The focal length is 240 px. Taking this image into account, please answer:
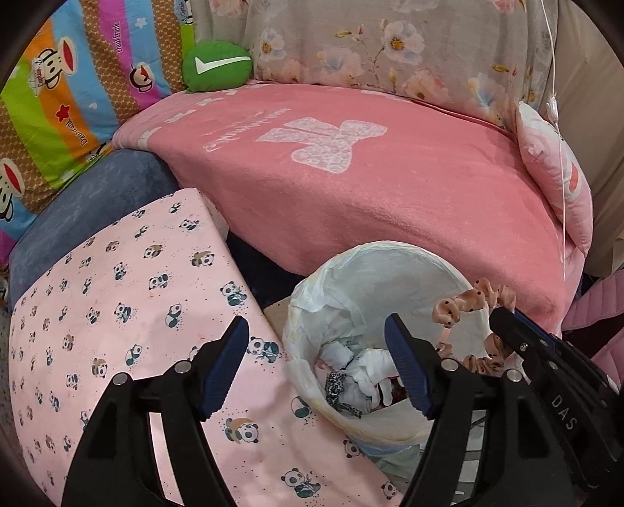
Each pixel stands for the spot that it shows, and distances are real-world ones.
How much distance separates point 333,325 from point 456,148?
19.37 inches

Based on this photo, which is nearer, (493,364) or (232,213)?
(493,364)

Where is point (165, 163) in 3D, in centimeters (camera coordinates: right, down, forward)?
(-48.3, -29.2, 61.2)

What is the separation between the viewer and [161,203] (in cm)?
39.4

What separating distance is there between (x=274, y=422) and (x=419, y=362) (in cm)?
17.8

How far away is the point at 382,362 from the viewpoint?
0.363 meters

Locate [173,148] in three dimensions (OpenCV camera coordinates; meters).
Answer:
(-0.373, -0.276, 0.494)

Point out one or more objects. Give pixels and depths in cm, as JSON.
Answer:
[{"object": "green cushion", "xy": [217, 66], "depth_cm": 78.0}, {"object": "bin among white crumpled paper", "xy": [369, 367], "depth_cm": 36.3}, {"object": "peach dotted scrunchie", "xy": [472, 300], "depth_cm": 14.0}, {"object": "pink panda-print tabletop", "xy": [117, 312], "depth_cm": 24.3}, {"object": "leopard-print scrunchie", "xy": [335, 384], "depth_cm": 36.5}, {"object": "pink blanket-covered bed", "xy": [371, 187], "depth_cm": 35.1}]

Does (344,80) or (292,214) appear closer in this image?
(292,214)

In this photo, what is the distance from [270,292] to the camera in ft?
1.915

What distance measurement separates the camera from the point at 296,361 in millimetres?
211

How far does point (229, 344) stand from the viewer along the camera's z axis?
9.1 centimetres

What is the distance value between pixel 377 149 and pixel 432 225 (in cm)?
21.0

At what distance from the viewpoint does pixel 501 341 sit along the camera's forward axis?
0.396 ft

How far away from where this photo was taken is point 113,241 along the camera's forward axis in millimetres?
326

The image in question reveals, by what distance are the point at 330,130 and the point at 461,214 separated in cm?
32.8

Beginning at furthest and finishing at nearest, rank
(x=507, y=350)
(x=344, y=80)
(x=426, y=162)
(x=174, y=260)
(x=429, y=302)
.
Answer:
(x=344, y=80)
(x=426, y=162)
(x=429, y=302)
(x=174, y=260)
(x=507, y=350)

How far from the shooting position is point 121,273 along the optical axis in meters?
0.285
